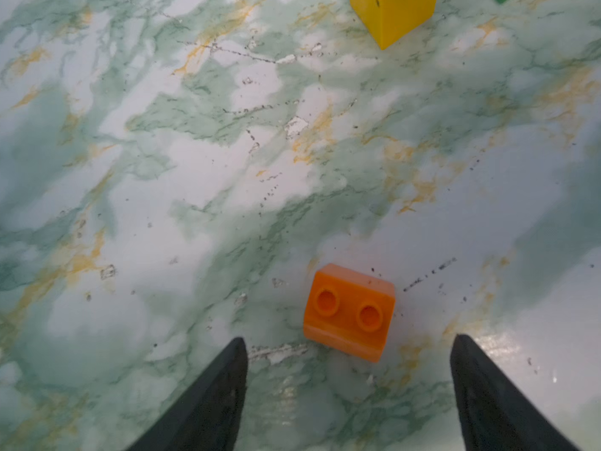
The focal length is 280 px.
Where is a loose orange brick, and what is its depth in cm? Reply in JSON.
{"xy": [348, 312], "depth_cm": 11.0}
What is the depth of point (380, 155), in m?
0.144
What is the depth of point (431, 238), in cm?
13.6
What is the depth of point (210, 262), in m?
0.147
